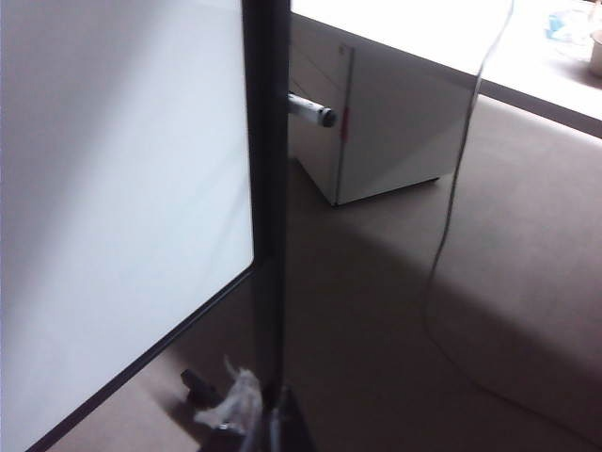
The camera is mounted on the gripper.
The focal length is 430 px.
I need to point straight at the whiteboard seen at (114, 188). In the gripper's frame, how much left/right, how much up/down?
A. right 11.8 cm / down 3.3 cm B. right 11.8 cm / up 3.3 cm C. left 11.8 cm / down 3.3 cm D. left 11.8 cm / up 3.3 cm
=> C
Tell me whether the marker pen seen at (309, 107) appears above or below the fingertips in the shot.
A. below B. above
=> B
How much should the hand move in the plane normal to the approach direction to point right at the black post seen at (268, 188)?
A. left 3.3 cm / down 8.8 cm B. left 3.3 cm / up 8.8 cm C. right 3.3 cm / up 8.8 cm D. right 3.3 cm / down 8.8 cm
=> A
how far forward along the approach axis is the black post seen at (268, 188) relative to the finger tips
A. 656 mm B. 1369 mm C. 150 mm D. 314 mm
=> D
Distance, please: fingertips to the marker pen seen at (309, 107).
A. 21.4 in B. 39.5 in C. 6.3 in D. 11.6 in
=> D
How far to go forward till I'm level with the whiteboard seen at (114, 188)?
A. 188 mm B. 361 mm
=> A
